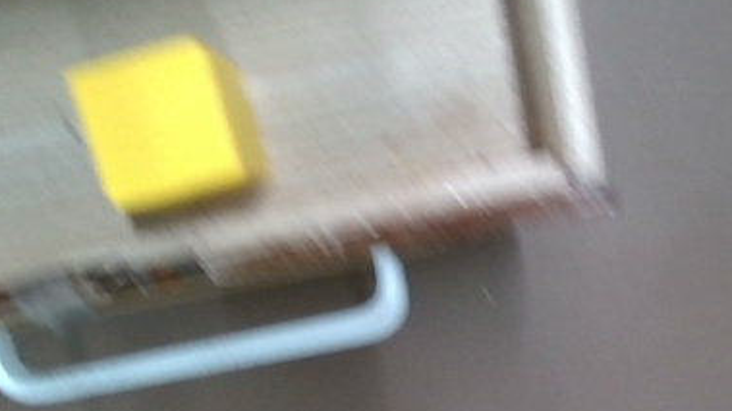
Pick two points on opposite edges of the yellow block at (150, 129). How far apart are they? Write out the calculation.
True span ~ 5.9 cm
Endpoints: (91, 149), (245, 98)
Span in pixels = sqrt((245 - 91)**2 + (149 - 98)**2) = 162 px
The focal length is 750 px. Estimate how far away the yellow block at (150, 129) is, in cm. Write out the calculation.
Distance from the camera = focal length * true span / span in pixels = 750 * 5.9 / 162 = 27.3 cm
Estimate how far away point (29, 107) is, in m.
0.306
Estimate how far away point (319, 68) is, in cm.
30.8
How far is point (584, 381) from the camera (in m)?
0.444
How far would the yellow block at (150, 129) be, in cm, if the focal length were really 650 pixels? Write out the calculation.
Distance from the camera = focal length * true span / span in pixels = 650 * 5.9 / 162 = 23.7 cm
